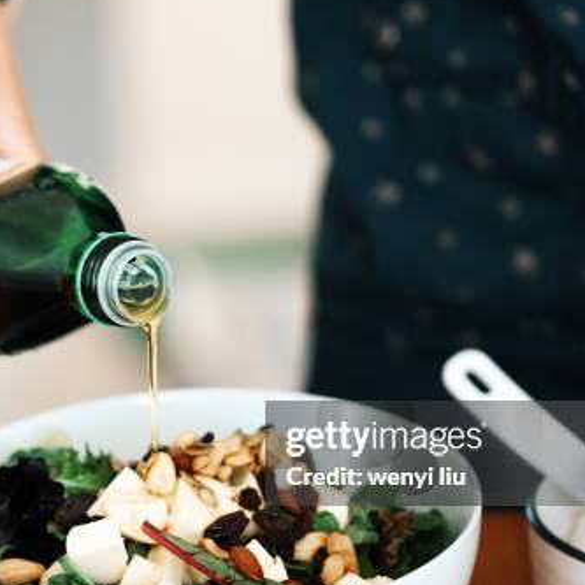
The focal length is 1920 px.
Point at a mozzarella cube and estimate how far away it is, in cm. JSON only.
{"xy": [99, 550], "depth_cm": 74.7}
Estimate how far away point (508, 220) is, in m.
1.070
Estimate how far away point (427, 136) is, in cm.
108.3
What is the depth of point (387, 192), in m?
1.097
